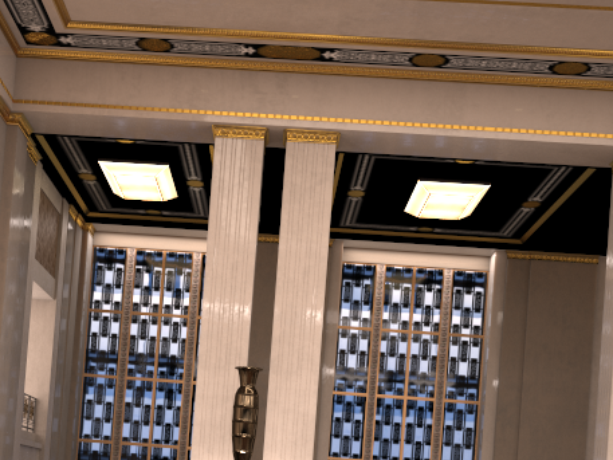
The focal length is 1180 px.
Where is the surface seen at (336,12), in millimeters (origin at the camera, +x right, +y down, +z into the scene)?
(347, -2688, 15896)

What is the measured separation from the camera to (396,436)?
23778mm

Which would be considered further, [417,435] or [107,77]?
[417,435]

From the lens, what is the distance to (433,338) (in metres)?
24.2

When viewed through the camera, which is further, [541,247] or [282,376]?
[541,247]

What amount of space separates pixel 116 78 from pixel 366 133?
364 centimetres

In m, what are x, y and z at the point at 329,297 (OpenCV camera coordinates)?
(0.46, 1.32, 23.79)

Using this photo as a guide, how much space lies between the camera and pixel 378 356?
2412cm

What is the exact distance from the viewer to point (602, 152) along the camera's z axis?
57.9 ft

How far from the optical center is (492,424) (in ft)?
76.5

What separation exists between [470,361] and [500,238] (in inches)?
99.4

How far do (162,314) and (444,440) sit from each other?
6266 mm

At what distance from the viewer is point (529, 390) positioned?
2341 centimetres

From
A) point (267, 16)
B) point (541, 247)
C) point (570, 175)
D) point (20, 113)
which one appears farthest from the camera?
point (541, 247)

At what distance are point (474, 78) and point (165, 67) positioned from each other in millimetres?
4323

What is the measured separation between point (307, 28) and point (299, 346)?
13.9 feet

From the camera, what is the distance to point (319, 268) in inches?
669

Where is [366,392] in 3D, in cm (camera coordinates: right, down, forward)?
(124, 325, 2395)

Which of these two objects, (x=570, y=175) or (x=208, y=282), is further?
(x=570, y=175)

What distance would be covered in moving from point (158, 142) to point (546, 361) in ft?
30.4

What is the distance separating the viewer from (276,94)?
1736cm

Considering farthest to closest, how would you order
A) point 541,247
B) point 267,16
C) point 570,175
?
point 541,247 → point 570,175 → point 267,16

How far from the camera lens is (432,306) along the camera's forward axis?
80.0 ft
